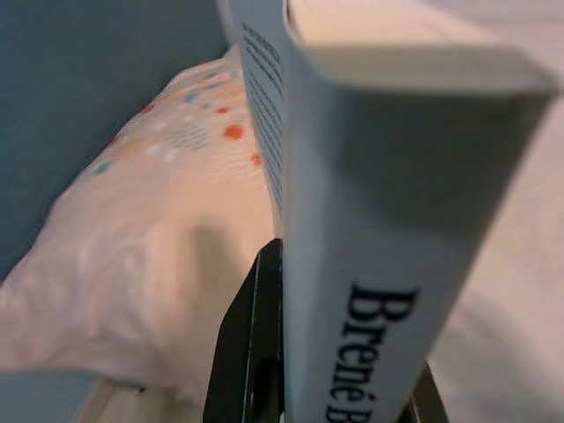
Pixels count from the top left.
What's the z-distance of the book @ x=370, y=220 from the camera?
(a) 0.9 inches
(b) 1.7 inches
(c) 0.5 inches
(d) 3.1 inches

b

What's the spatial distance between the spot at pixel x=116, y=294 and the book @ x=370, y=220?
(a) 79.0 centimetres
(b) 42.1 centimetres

b

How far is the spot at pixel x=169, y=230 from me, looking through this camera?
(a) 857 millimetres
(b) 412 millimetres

b

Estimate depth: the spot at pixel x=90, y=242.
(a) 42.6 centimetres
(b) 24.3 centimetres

a

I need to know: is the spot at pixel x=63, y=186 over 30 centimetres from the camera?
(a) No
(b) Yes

b

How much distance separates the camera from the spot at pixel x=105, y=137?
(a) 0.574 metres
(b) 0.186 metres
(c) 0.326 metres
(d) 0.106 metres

a

